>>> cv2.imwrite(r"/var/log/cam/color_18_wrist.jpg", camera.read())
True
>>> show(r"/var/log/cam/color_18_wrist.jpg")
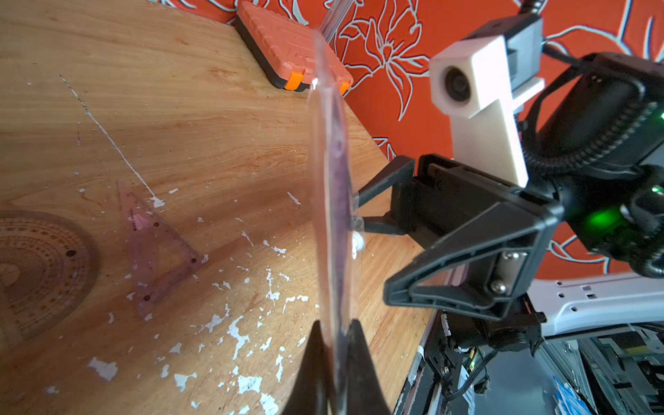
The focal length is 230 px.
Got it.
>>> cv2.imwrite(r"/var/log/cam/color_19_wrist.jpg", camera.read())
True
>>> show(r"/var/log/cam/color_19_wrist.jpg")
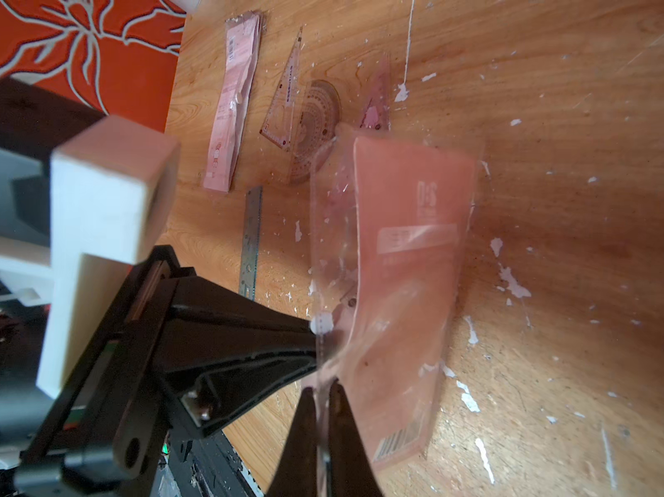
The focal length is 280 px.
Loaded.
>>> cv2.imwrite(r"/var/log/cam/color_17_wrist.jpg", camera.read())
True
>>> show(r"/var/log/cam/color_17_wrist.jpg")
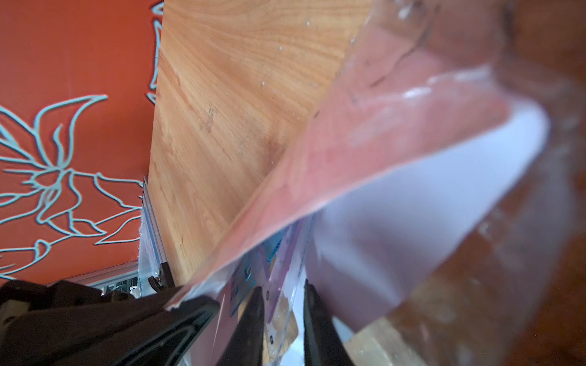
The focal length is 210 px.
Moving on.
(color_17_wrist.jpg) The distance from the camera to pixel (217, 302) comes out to 10.5 cm.
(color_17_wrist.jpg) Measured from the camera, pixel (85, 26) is 29.8 cm away.
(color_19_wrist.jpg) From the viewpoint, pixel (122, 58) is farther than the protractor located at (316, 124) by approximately 27.2 cm.
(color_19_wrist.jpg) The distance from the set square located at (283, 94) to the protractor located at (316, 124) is 7.5 cm.
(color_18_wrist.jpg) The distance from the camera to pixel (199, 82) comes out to 37.8 cm.
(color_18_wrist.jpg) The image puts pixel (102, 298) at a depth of 19.0 cm.
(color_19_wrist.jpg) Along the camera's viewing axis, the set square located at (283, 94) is 30.9 cm out.
